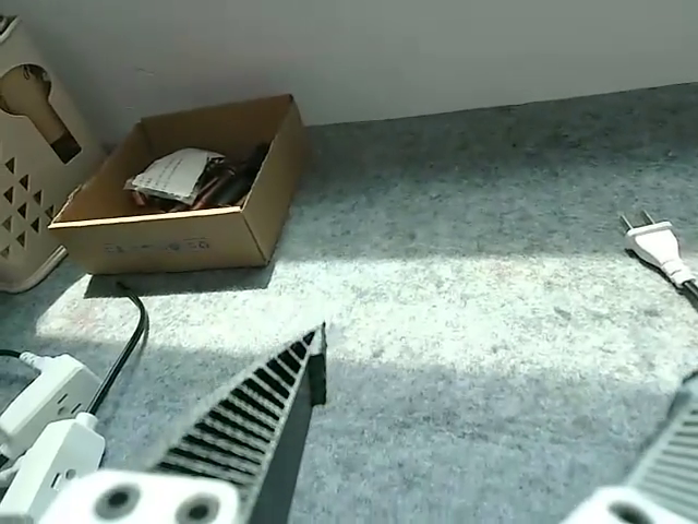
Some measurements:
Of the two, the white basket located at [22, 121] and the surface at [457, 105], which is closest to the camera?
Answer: white basket located at [22, 121]
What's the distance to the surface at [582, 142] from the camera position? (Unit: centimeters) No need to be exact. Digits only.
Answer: 35
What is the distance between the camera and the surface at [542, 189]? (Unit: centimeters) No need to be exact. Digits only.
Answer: 33
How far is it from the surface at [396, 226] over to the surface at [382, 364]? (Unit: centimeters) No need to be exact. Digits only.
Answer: 11
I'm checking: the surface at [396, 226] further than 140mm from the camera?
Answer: Yes.
